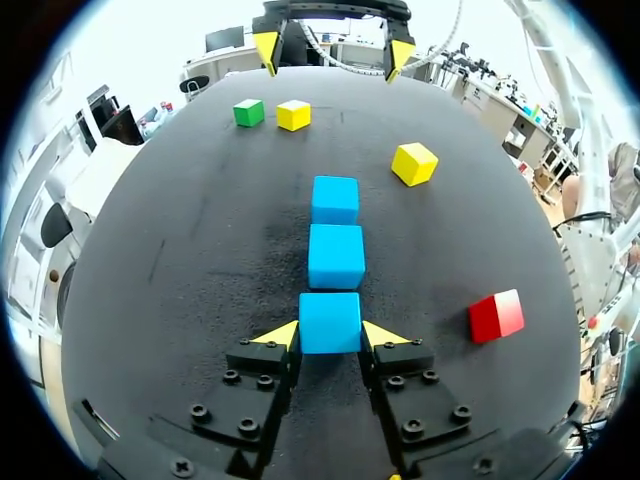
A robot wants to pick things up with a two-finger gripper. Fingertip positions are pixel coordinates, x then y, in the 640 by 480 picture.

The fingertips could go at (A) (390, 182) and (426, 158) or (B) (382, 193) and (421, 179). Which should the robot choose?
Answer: A

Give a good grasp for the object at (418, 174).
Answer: [[388, 150], [432, 194]]

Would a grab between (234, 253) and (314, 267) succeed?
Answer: No

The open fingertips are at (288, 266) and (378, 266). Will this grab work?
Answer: Yes

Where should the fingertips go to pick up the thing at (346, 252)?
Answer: [[294, 263], [374, 265]]

